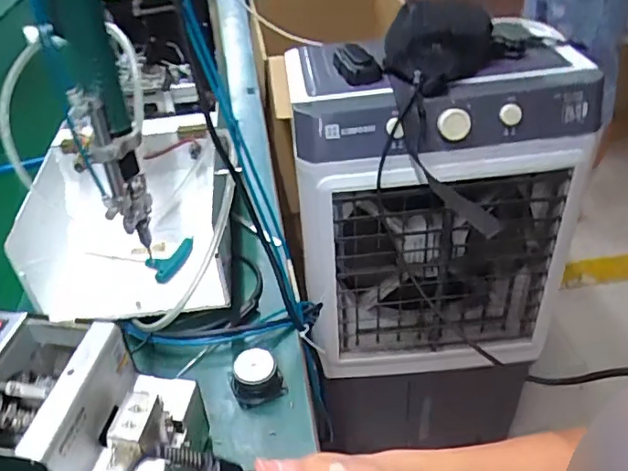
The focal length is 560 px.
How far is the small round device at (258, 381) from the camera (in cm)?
56.7
